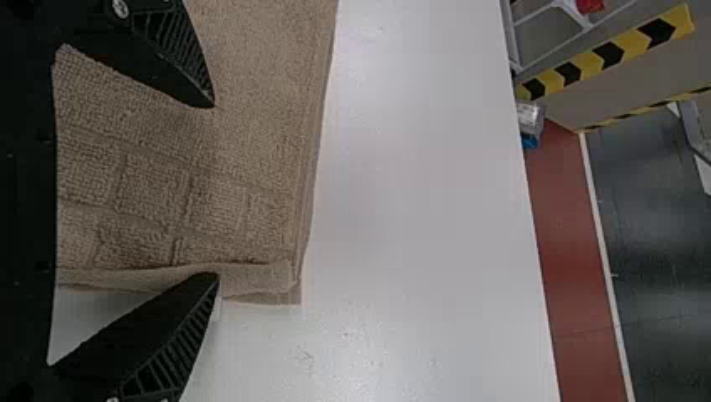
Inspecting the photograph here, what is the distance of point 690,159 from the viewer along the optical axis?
4623 mm

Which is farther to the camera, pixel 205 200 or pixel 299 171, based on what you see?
pixel 299 171

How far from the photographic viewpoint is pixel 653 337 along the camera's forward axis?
260.5cm

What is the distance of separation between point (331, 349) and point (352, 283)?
0.040 meters

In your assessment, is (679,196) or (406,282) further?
(679,196)

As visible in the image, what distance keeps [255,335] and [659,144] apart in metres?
5.084

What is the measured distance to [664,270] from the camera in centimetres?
310.7

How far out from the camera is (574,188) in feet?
7.938

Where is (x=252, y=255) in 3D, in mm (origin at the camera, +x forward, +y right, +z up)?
(192, -57, -30)

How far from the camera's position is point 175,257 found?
0.562 ft

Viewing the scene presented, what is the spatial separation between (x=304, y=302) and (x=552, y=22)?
2.328 metres

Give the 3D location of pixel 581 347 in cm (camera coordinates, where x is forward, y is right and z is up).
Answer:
(199.2, 121.6, -81.9)

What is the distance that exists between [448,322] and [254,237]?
0.519ft

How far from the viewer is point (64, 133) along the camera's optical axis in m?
0.156

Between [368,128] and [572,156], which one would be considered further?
[572,156]

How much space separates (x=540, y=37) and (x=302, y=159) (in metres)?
2.274

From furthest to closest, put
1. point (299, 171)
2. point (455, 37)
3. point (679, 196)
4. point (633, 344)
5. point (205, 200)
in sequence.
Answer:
point (679, 196) > point (633, 344) > point (455, 37) > point (299, 171) > point (205, 200)

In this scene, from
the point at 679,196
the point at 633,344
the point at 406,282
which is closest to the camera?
the point at 406,282

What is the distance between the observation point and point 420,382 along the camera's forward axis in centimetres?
23.9

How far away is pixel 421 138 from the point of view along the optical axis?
29.5 cm

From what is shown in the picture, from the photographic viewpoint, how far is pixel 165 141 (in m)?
0.179

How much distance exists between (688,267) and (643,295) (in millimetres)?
1391

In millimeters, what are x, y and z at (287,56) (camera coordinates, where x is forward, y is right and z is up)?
(230, -46, 91)
